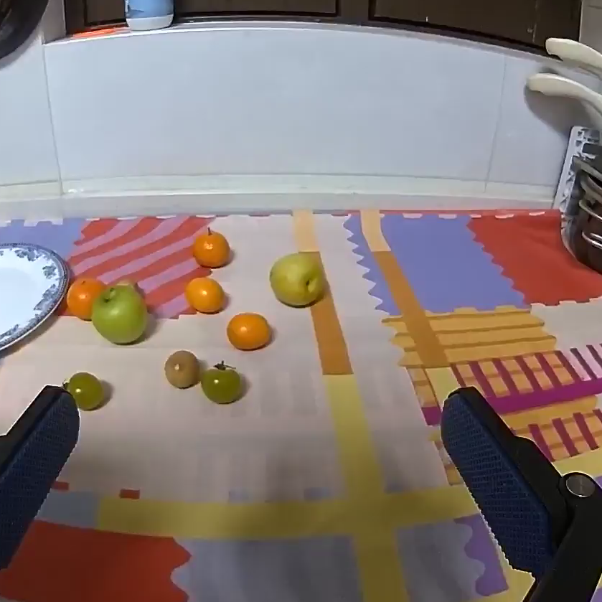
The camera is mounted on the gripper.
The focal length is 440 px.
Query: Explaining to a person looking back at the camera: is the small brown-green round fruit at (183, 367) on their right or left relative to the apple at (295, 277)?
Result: Right.
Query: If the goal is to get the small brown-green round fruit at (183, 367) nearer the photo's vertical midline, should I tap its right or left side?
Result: Left.
